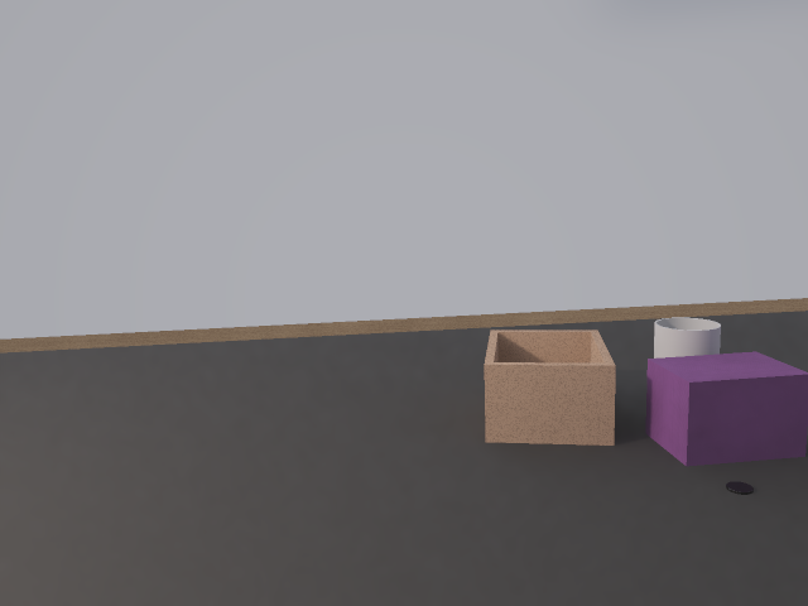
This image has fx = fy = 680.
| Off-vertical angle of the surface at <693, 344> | 0 degrees |
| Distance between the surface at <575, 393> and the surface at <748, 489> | 5.9 in |
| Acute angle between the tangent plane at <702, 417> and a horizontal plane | 90 degrees |
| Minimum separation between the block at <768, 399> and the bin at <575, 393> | 1.2 in |
